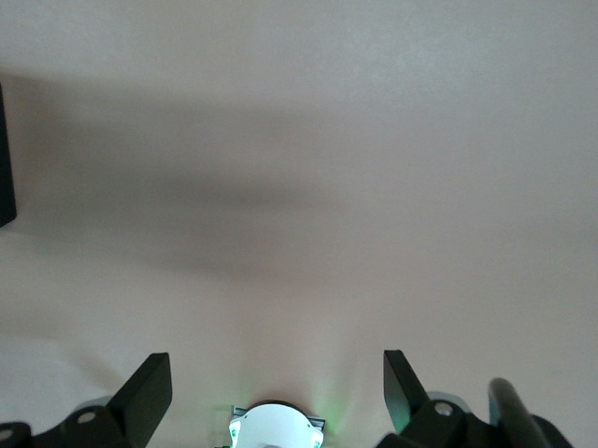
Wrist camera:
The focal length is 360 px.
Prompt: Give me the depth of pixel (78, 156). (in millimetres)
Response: 548 mm

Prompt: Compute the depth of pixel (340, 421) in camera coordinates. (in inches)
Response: 28.1 in

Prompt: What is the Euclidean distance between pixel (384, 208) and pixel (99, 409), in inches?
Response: 18.8 in

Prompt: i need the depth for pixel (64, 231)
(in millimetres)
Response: 600 mm

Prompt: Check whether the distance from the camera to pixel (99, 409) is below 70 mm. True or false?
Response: false

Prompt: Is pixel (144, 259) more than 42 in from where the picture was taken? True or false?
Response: false

